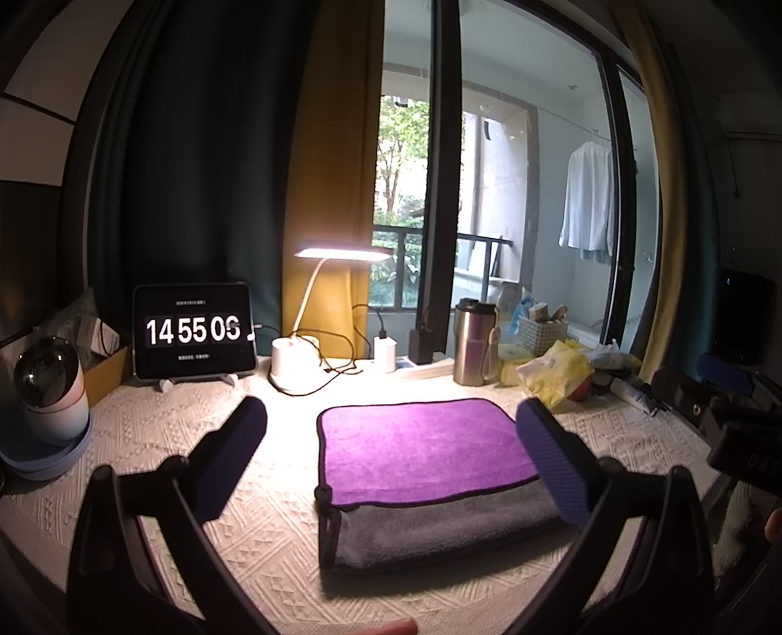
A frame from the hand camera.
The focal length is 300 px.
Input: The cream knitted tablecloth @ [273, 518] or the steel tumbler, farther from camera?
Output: the steel tumbler
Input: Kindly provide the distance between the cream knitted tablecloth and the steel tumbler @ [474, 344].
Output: 440mm
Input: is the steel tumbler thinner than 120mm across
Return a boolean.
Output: true
